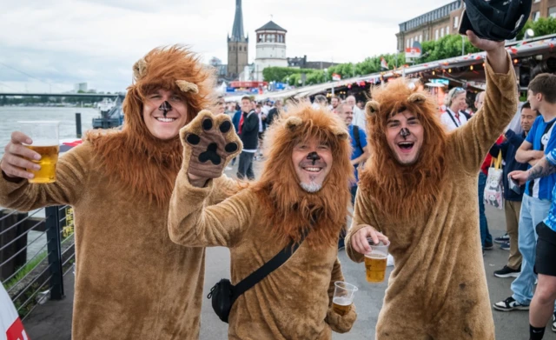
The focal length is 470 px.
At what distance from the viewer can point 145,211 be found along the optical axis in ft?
7.55

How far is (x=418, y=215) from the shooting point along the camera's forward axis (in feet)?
8.27

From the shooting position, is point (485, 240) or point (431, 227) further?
point (485, 240)

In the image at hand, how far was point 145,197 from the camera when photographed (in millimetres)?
2311

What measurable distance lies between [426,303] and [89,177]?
1847mm

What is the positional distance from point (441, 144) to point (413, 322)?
0.98 meters

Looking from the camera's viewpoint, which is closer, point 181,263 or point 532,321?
point 181,263

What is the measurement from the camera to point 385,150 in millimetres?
2705

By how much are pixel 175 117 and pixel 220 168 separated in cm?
74

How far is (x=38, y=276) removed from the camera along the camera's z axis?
4.55 m

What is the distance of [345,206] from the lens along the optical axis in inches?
98.5

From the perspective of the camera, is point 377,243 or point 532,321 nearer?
point 377,243

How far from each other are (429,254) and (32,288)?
158 inches

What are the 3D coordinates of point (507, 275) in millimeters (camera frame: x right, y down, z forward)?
(2630, 1203, 5414)

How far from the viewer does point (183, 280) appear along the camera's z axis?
2365 mm

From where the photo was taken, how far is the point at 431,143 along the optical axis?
102 inches

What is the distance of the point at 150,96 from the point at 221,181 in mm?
596

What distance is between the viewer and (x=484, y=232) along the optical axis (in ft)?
20.4

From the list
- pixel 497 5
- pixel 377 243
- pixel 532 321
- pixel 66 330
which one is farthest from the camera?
pixel 66 330

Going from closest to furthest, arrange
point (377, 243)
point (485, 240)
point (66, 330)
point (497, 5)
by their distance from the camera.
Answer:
point (497, 5)
point (377, 243)
point (66, 330)
point (485, 240)

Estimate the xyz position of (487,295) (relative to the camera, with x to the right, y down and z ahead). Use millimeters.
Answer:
(1115, 665, 2514)

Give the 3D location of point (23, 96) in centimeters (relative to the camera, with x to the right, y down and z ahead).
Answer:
(-2014, -578, 3750)

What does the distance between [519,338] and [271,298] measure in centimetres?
282
